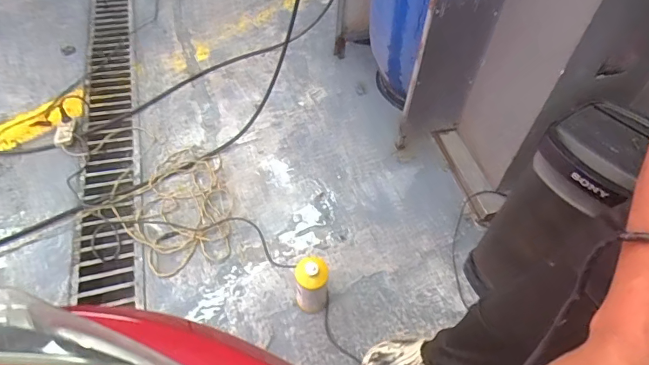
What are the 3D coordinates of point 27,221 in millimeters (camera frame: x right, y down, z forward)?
(-1030, 134, 1498)

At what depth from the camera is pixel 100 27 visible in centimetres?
221.5

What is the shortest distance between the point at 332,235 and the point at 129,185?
77.0cm

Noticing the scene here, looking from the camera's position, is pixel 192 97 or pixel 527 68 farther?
pixel 192 97

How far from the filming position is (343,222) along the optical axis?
151.5 cm

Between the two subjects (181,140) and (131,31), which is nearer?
(181,140)

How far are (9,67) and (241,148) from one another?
3.949 ft

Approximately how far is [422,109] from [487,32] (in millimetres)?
337

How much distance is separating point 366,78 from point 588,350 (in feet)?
5.590

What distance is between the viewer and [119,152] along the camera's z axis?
1690mm

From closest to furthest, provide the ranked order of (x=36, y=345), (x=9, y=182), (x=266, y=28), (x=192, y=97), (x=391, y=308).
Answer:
1. (x=36, y=345)
2. (x=391, y=308)
3. (x=9, y=182)
4. (x=192, y=97)
5. (x=266, y=28)

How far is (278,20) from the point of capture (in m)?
2.243

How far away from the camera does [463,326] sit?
0.968 m

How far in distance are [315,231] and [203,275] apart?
1.286 feet

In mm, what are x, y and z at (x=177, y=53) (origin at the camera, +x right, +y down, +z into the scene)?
(-716, -629, 2100)

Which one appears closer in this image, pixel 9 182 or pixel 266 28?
pixel 9 182

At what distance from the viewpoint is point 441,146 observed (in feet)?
5.351

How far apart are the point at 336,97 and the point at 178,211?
0.830m

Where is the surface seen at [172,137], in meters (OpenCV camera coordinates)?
(-0.618, -0.183, 1.753)

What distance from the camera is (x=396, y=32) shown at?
4.894ft

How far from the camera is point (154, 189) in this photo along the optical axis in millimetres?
1561

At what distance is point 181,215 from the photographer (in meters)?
1.519

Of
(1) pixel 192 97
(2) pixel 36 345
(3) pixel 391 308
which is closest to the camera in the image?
(2) pixel 36 345
